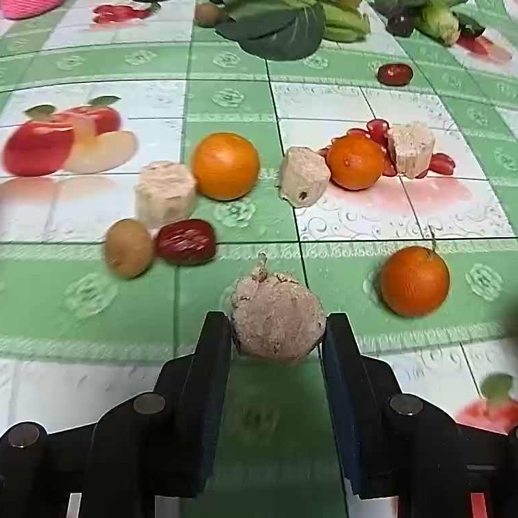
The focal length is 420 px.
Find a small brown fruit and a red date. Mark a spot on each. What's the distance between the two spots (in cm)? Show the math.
Small brown fruit: at (130, 251), depth ≈ 16.8 cm
Red date: at (186, 241), depth ≈ 17.8 cm
Gap in the image plane ≈ 2.3 cm
Depth gap = 17.8 − 16.8 = 1.0 cm
Total distance = √(gap in the image plane² + depth gap²) = √(2.3² + 1.0²) = 2.5 cm
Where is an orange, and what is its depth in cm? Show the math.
Position in the image: (224, 158)
Opposite edges: (191, 166), (259, 166)
Span in pixels = 259 − 191 = 68 px
Actual span ≈ 3.3 cm
Distance = focal length × actual span ÷ span in pixels = 420 × 3.3 ÷ 68 = 20.4 cm
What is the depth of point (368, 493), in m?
0.067
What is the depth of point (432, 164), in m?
0.253
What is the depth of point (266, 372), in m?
0.160
